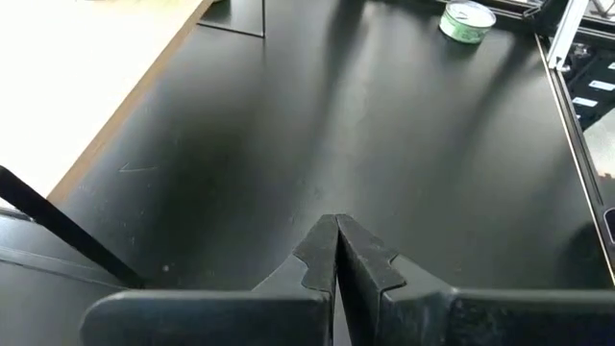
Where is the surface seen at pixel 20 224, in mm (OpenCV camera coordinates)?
(-274, 46, 292)

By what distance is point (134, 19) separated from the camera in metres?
0.248

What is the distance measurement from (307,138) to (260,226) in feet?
0.415

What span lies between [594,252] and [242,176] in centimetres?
38.8

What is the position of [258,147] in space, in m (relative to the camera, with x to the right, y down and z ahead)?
(-0.060, -0.033, 0.367)

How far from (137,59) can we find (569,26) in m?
0.643

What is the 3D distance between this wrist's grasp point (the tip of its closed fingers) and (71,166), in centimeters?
15.4

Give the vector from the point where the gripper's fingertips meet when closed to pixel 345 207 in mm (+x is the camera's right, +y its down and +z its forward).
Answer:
(28, 14, 223)

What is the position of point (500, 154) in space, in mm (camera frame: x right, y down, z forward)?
(245, -27, 397)

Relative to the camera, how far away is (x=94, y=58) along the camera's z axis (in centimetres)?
21.8

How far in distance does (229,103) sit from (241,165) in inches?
4.00

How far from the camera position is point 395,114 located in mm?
418

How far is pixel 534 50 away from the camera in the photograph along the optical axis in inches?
21.29

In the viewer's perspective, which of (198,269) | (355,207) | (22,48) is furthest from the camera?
(355,207)

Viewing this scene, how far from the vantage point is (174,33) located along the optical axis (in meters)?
0.244

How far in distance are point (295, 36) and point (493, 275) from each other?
42.8 centimetres

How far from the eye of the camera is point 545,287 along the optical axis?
304mm

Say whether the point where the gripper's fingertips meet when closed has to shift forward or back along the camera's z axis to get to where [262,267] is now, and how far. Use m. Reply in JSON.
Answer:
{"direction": "forward", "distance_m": 0.180}

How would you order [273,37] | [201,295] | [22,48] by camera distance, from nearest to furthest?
[201,295] → [22,48] → [273,37]

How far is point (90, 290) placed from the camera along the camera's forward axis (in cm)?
26.6

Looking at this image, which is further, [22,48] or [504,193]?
[504,193]

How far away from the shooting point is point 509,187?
36.8 cm

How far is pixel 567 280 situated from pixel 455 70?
1.064 ft

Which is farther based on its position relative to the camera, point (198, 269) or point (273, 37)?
point (273, 37)

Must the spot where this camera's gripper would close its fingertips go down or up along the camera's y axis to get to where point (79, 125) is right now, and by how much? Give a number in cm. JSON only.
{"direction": "up", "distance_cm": 4.9}

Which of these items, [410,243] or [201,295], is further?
[410,243]

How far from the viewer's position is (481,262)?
12.28 inches
